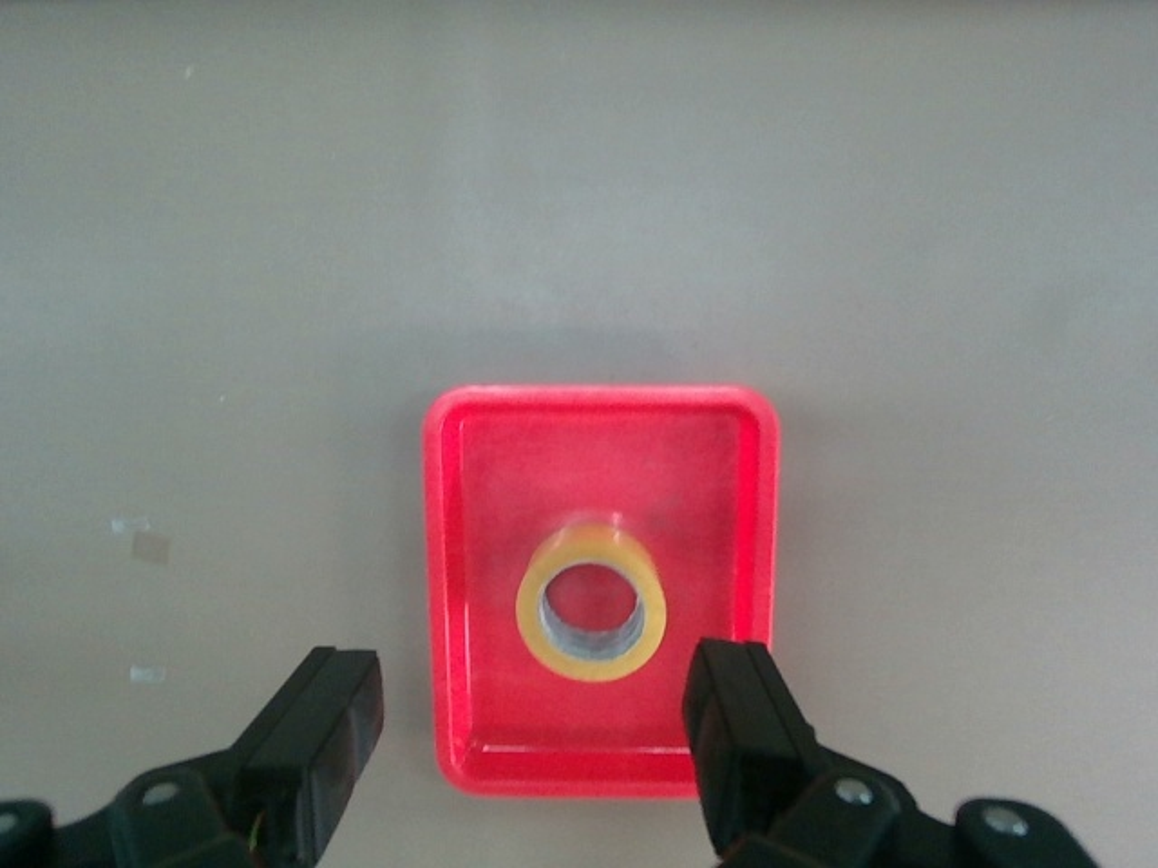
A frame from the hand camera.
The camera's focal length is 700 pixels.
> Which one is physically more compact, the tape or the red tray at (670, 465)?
The tape.
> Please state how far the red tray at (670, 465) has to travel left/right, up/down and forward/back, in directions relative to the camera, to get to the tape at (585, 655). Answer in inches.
Left by 2.6 inches, then down by 5.6 inches, then back by 0.7 inches.
